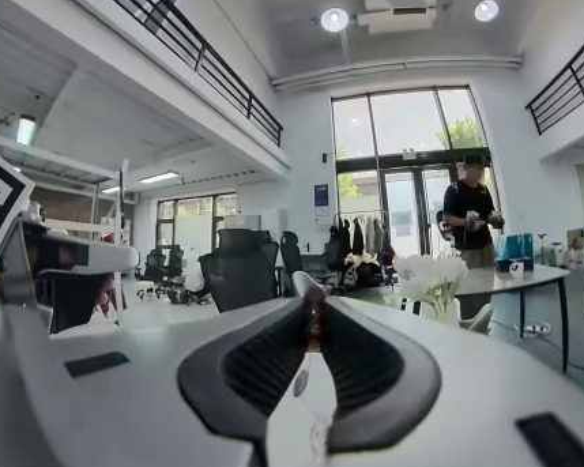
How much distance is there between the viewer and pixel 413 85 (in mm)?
3445

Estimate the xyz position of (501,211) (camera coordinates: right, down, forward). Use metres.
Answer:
(4.086, -0.272, 2.861)

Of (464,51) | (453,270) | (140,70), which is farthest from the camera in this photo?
(464,51)

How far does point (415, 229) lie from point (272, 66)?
4847 millimetres

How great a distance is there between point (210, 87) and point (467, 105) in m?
5.190

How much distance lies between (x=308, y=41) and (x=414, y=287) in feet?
18.415

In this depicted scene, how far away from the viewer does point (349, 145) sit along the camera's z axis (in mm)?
4091

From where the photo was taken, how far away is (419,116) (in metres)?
3.539

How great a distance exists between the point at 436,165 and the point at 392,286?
2615mm

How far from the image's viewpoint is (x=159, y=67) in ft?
4.521

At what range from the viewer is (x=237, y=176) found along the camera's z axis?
478.0 centimetres

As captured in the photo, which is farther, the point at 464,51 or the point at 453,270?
the point at 464,51

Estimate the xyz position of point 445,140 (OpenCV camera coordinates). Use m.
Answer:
(3.228, -1.872, 3.342)

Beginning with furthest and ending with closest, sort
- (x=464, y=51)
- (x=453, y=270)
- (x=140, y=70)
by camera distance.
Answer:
(x=464, y=51)
(x=140, y=70)
(x=453, y=270)

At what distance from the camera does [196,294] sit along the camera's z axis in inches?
160.23

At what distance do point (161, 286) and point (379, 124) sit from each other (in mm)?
6216

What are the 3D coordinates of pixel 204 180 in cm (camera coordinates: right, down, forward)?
(-231.7, -134.3, 514.9)

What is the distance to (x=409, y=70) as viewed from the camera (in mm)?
3267

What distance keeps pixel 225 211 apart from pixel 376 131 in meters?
4.132

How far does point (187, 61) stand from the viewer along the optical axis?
1.953m

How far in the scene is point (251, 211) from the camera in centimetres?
466.6

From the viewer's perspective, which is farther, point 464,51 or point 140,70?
point 464,51
